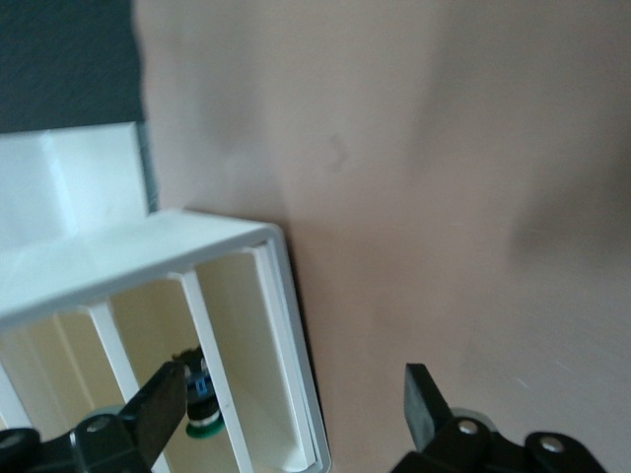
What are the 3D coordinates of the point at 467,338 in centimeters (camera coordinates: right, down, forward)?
(8.3, 5.4, 21.1)

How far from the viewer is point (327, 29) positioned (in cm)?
23.5

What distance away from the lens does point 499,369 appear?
0.199m

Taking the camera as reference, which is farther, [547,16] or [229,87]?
[229,87]

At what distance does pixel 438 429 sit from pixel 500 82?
137 millimetres

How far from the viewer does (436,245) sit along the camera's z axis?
21.1 cm

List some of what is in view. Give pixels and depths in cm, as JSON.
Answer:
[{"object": "green-capped button", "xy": [204, 419], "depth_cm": 35.1}]

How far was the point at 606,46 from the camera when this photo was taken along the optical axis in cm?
12.8

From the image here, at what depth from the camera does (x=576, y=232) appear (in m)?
0.151

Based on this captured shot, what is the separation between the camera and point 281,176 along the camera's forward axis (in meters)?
0.331

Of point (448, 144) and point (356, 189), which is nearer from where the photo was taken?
point (448, 144)

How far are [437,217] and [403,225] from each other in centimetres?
2.6

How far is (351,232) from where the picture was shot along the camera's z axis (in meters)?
0.271

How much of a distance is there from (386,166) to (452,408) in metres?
0.153

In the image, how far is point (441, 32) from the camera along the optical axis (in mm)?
175

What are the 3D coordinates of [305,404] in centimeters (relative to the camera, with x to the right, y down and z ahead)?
(-1.3, 16.1, 37.5)

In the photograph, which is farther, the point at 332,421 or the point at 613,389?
the point at 332,421

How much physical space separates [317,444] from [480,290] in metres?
0.278
